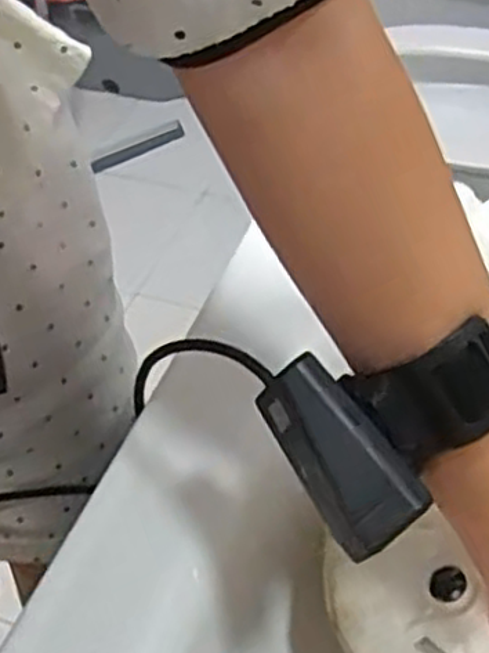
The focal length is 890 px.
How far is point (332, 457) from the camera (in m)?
0.308
